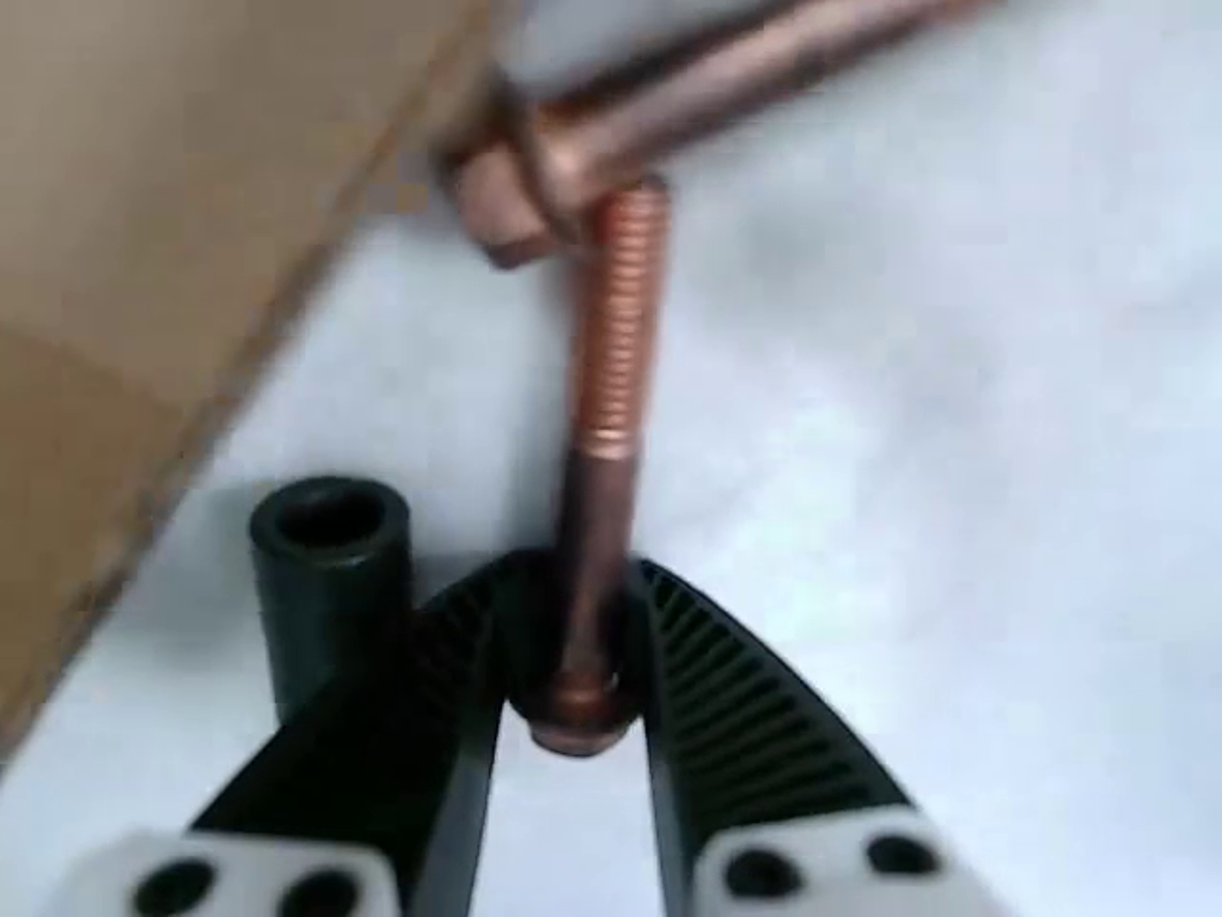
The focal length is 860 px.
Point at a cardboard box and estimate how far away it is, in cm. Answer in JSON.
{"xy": [193, 148], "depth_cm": 9.7}
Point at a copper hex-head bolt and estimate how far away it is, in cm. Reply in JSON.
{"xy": [583, 717], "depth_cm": 12.6}
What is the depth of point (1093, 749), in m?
0.17
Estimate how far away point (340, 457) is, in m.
0.12
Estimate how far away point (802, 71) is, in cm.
9.7
